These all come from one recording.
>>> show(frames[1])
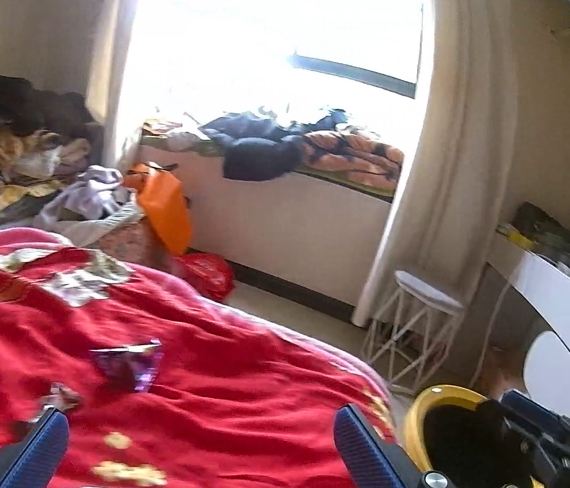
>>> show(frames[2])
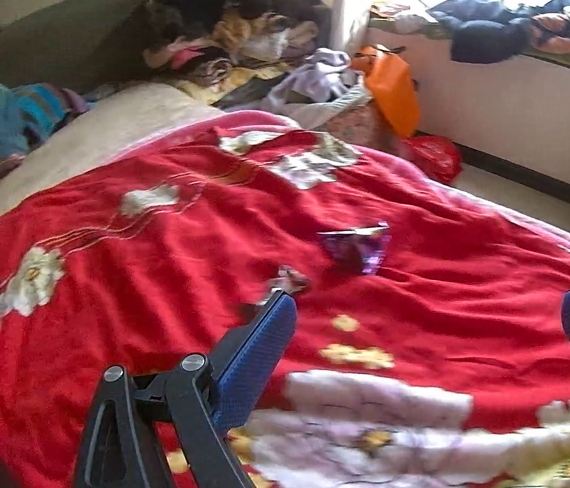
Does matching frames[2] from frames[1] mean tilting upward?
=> No
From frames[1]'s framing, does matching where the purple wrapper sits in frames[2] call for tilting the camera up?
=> No
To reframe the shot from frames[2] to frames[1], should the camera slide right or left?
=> Right
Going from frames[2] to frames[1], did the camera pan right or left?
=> Right
